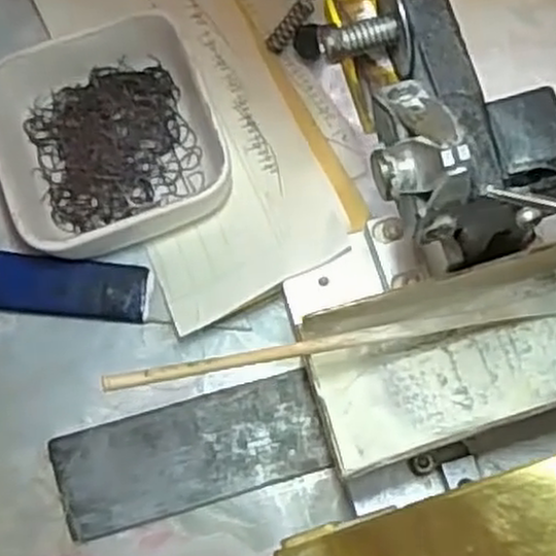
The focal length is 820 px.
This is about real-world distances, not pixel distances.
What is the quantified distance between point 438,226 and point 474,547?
10.3 cm

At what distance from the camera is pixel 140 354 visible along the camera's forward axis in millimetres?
315

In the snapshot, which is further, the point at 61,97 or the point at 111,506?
the point at 61,97

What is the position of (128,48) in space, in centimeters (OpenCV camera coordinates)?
(-5.8, -8.9, 33.2)

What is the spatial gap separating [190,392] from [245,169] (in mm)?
93

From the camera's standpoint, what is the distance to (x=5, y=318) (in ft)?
1.06

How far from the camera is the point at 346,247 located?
0.30 m

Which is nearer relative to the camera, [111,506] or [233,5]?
[111,506]

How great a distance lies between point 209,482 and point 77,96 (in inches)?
6.40

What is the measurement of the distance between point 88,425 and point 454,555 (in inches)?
8.45

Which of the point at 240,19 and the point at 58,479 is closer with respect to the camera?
the point at 58,479

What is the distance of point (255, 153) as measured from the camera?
33.7cm

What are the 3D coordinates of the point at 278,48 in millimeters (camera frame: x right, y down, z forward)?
(1, -95, 349)

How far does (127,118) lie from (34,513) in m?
0.15

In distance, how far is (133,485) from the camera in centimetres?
29.5

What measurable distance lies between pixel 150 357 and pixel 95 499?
2.20 inches

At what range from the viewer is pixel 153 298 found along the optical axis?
0.32 m

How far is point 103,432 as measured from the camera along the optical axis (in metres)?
0.30

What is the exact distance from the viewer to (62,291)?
0.32m

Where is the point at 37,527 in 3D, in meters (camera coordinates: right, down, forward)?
(-0.086, 0.090, 0.297)

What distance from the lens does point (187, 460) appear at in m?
0.30
